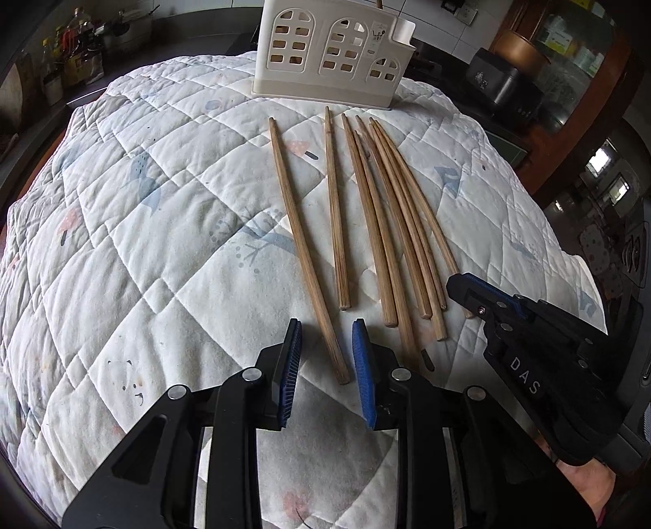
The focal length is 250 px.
Is the spot at (482, 337) nearer to the camera than the spot at (330, 420), or the other way round? Answer in a sentence.
Answer: Of the spot at (330, 420) and the spot at (482, 337), nearest the camera position is the spot at (330, 420).
whats closer to the camera the spot at (264, 365) or the spot at (410, 329)
Answer in a sentence.
Answer: Comparing the spot at (264, 365) with the spot at (410, 329), the nearer to the camera is the spot at (264, 365).
Please report the distance between the lens and the spot at (316, 427). No need to be exact. Answer in a sentence.
Answer: The spot at (316, 427) has a depth from the camera of 10 cm.
From the camera, how far is the spot at (271, 81)? No need to be exact. Answer in a sentence.
Answer: The distance from the camera to the spot at (271, 81) is 23 cm.
What depth would a depth sensor at the camera report for the spot at (503, 228)? No need to be exact. Answer in a sentence.
Answer: The camera is separated from the spot at (503, 228) by 22 cm.
